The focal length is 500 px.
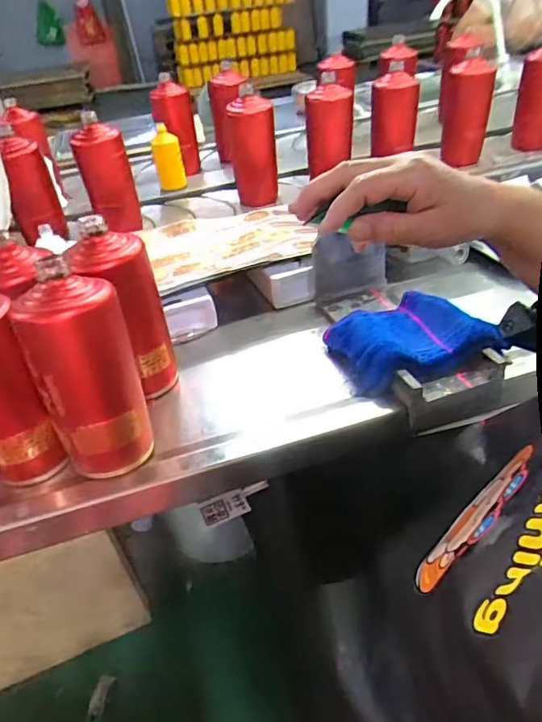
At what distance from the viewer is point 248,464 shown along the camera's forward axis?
472mm

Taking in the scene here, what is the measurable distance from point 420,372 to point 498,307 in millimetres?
252

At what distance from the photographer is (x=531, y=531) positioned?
0.806 feet

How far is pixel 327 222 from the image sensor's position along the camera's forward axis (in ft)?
1.16

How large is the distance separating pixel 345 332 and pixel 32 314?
31.4 cm

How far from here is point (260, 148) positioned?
1.36 metres

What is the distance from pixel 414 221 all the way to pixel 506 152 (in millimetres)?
830

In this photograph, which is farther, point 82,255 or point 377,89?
point 377,89

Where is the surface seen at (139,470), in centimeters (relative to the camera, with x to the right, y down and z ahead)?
(-12.3, 10.2, 46.5)

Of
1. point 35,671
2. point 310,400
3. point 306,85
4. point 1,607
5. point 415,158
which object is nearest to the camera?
point 415,158

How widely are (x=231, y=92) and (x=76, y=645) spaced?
1.21m

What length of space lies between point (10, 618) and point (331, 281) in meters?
0.82

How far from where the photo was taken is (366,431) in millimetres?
494

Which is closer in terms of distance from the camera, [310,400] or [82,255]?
[82,255]

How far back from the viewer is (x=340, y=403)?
1.678ft

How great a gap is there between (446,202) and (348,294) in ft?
1.09

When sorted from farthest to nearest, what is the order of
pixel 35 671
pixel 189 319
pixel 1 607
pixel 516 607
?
pixel 35 671 → pixel 1 607 → pixel 189 319 → pixel 516 607

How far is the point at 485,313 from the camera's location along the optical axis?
0.68 m

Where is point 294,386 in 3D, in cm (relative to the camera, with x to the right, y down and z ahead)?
(2.6, 2.8, 55.0)

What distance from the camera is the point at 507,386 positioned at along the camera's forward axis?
52.0cm

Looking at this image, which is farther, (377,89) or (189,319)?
(377,89)

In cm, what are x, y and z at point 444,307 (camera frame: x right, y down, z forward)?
(18.7, -5.8, 54.1)

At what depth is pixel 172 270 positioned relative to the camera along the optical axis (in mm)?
697
